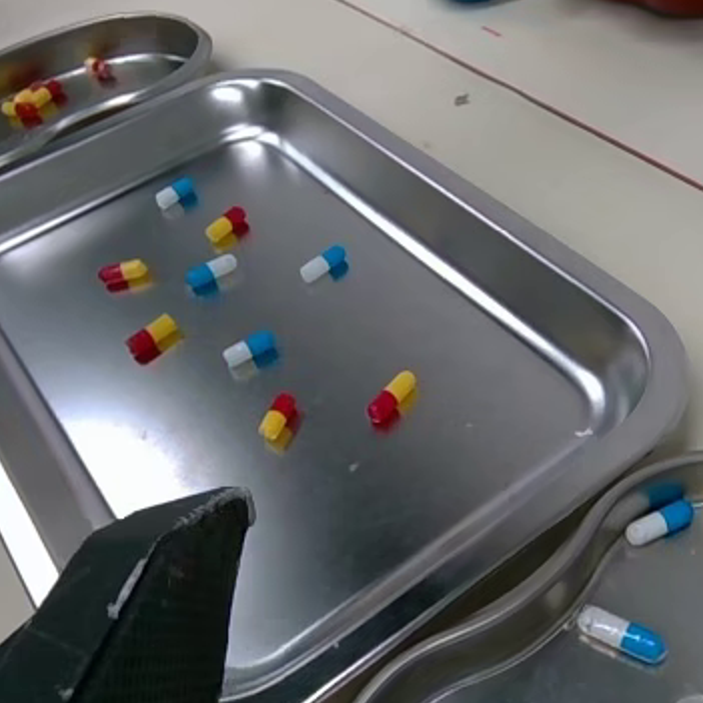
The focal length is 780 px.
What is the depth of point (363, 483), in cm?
25.8
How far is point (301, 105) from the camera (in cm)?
37.3
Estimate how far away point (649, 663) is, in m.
0.207
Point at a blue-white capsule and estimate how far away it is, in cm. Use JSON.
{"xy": [625, 635], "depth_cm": 20.9}
